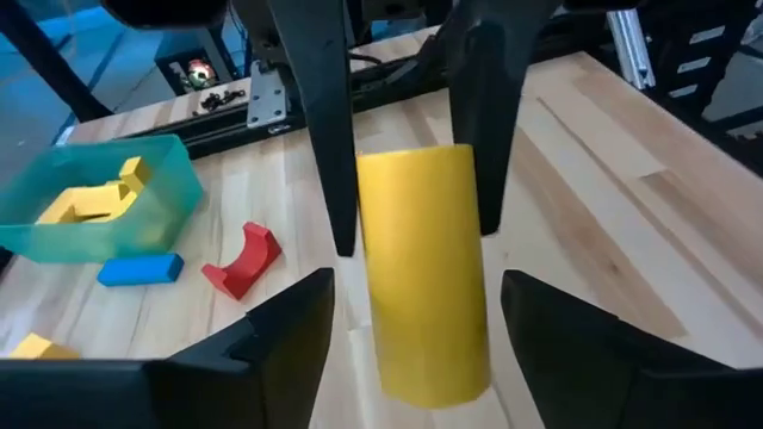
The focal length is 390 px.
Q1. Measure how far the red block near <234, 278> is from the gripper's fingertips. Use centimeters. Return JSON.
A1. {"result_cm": 25.7}

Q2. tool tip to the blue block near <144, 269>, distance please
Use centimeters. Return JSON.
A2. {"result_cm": 34.2}

